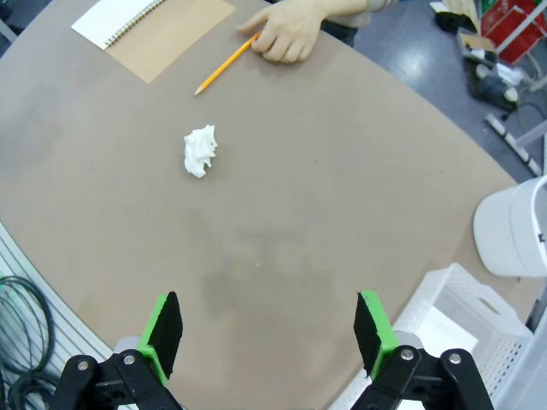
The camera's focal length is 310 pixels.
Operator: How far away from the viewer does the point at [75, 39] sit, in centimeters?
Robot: 46.1
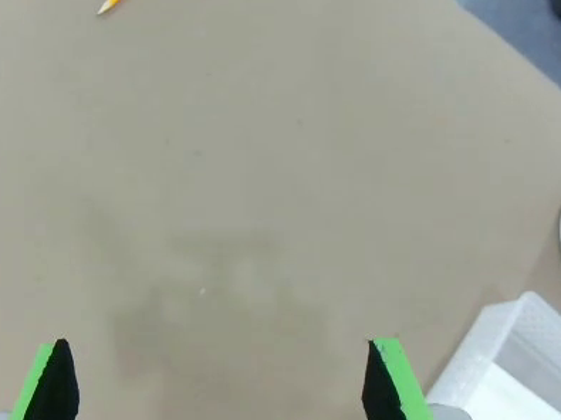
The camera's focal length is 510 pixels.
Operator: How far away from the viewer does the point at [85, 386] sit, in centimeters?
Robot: 37.5
